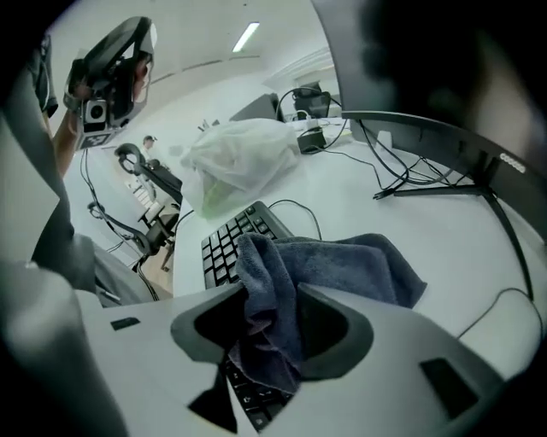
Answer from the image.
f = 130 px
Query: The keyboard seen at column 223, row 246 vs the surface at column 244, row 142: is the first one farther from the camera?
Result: No
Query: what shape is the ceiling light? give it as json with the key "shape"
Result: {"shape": "long thin rectangle"}
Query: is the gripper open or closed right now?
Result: partly open, around the fabric
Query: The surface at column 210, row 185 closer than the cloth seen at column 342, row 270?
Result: No
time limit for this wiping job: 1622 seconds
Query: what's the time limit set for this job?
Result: 1622 seconds
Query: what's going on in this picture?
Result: a gripper is at a white desk with a blue cloth over a black keyboard, next to a plastic bag and a monitor, with people in the room behind.
